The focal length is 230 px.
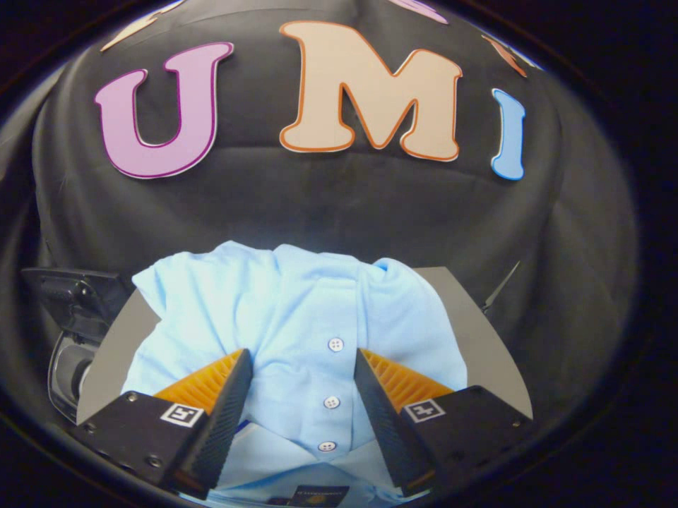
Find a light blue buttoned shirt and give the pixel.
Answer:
(300,310)

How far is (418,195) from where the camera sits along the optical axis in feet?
1.33

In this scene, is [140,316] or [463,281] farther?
[463,281]

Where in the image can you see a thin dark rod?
(501,286)

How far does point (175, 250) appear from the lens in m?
0.39

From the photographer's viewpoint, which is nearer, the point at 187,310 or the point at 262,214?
the point at 187,310

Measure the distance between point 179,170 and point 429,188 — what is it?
0.45m

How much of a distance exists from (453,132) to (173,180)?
50.3 centimetres

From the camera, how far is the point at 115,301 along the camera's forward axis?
0.629 ft

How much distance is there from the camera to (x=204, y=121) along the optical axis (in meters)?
0.25

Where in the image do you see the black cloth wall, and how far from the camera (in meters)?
[300, 205], 0.382 meters

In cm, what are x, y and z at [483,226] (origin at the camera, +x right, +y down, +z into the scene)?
(35.5, -8.0, 48.2)

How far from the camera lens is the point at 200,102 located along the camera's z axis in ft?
0.73

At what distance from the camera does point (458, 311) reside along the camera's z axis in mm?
203

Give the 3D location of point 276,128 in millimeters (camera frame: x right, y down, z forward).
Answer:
(-84, -214, 286)

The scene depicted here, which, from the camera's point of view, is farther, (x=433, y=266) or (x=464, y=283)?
(x=464, y=283)

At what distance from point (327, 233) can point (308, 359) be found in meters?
0.33

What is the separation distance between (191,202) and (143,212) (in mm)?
120

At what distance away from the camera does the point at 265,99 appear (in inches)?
9.82

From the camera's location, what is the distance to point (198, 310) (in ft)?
0.43
